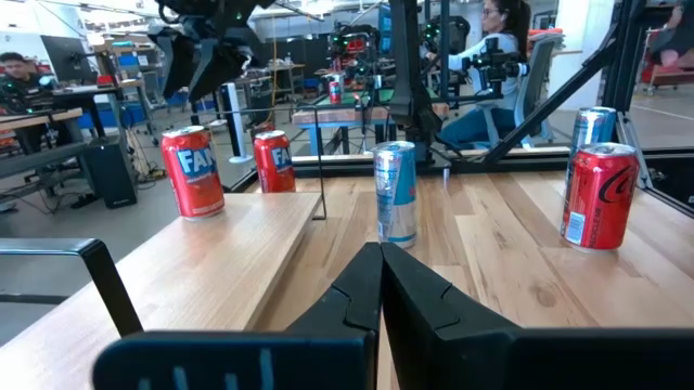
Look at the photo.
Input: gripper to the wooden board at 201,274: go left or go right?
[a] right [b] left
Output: b
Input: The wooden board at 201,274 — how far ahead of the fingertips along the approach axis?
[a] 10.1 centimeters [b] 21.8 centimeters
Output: b
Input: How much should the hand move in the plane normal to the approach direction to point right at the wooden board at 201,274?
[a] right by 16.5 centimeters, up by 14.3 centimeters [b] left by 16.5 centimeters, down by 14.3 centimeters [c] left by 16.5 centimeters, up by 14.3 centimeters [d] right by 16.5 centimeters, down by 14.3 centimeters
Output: b
